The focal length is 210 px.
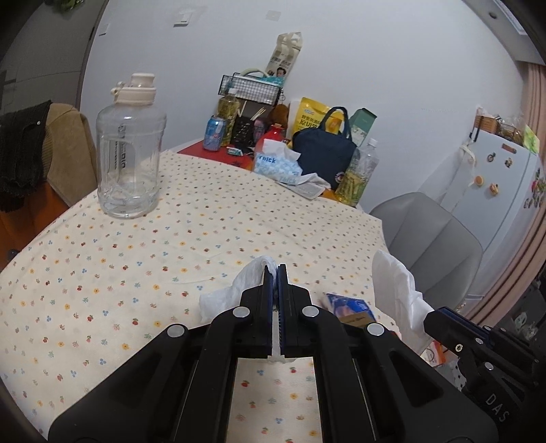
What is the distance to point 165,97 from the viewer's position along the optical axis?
2.871ft

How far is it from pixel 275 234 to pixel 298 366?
9.58 inches

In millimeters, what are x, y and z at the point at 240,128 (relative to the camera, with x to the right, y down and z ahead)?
(-134, -370, 802)

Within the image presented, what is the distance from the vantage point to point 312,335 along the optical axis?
70 mm

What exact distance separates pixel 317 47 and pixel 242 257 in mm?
1000

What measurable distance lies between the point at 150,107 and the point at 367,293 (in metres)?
0.463

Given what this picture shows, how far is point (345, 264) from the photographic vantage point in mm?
380

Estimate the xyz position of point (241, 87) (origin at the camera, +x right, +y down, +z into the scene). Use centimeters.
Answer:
(-13.2, -55.1, 75.1)

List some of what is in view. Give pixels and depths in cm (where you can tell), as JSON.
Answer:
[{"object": "blue-and-tan packet", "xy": [351, 307], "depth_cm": 25.6}, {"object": "white plastic bag", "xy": [225, 296]}, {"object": "worktop", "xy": [205, 222], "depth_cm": 35.3}, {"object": "large clear water jug", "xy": [131, 150]}]

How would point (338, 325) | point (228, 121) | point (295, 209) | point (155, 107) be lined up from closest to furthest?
point (338, 325), point (155, 107), point (295, 209), point (228, 121)

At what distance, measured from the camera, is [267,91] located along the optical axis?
75.8 centimetres

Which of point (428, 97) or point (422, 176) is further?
point (422, 176)

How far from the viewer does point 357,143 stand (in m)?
0.894

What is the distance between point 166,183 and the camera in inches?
16.42

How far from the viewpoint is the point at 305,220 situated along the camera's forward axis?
476mm

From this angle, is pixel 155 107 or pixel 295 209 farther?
pixel 295 209

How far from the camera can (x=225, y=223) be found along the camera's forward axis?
1.214 feet

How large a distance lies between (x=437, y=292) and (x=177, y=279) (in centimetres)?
69.5
